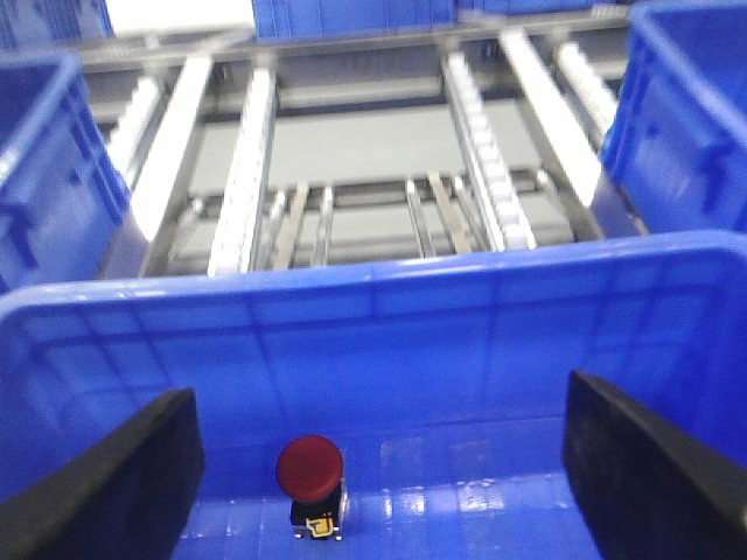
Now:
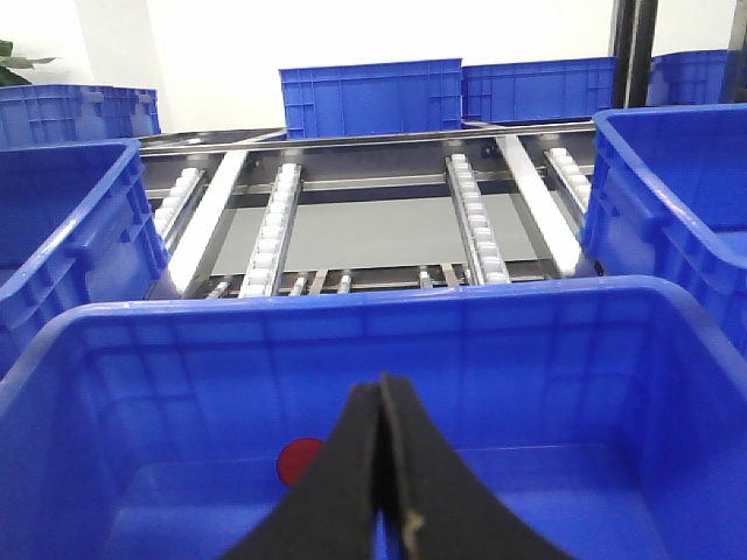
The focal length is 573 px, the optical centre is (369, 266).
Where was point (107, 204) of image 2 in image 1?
[47, 144]
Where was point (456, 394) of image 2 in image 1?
[482, 370]
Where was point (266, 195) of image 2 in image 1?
[239, 111]
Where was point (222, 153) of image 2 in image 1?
[183, 63]
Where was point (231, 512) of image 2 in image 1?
[226, 508]
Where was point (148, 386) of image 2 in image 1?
[115, 378]
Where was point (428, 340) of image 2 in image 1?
[452, 316]
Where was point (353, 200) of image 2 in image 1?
[337, 113]
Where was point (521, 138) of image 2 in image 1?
[527, 38]
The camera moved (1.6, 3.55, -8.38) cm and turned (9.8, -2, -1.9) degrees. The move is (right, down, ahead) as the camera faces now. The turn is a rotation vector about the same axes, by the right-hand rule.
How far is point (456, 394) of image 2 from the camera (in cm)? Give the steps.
Same point in image 1: (482, 370)
Lens distortion: small
With the camera's turn undone = (482, 370) rotated by (-9.8, 2, 1.9) degrees = (504, 481)
Shift in y = 481 − 394 = 87 px
Pixels from centre = 481 − 266 = 215 px
Depth = (focal length × move down − pixels from centre × move ahead) / shift = (573 × 3.55 − 215 × (-8.38)) / 87 = (2034.15 − (-1801.7)) / 87 = 3835.85 / 87 = 44.1 cm
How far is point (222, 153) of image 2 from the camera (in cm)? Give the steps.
Same point in image 1: (183, 63)
Lens distortion: small
With the camera's turn undone = (183, 63) rotated by (-9.8, 2, 1.9) degrees = (217, 164)
Shift in y = 164 − 153 = 11 px
Pixels from centre = 164 − 266 = -102 px
Depth = (focal length × move down − pixels from centre × move ahead) / shift = (573 × 3.55 − (-102) × (-8.38)) / 11 = (2034.15 − 854.76) / 11 = 1179.39 / 11 = 107.2 cm
